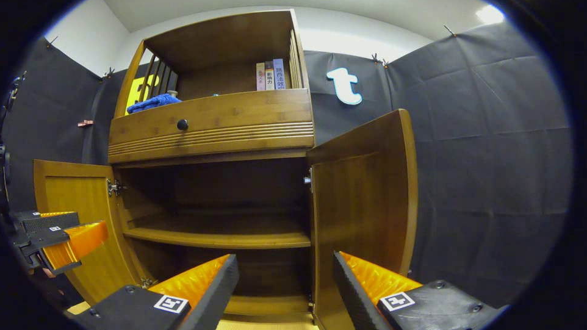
closer: the point at (412, 145) or the point at (175, 87) = the point at (412, 145)
closer: the point at (139, 164) or the point at (286, 264) = the point at (139, 164)
closer: the point at (323, 249) or the point at (378, 72) = the point at (323, 249)
camera depth of the point at (421, 279) = 74.2 centimeters
